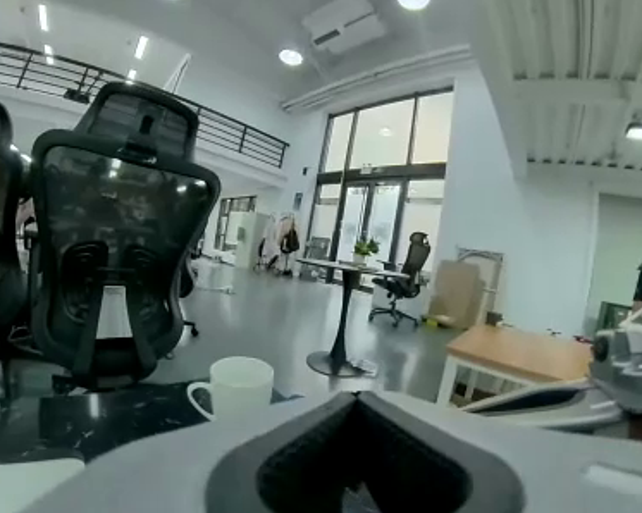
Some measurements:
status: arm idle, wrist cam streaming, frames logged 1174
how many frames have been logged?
1174 frames
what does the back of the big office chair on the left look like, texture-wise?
It's a dark, see-through mesh.
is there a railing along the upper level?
Yes, a black railing runs along the upper level.
The point at column 259, row 35 — depth?
439 cm
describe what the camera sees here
A bright, high-ceilinged office with black office chairs, a round pedestal table, a wooden-topped table, a white mug up close and tall windows at the back.
Quick one: how much further out is the point at column 238, row 179 than the mug at column 236, row 384?
553 cm
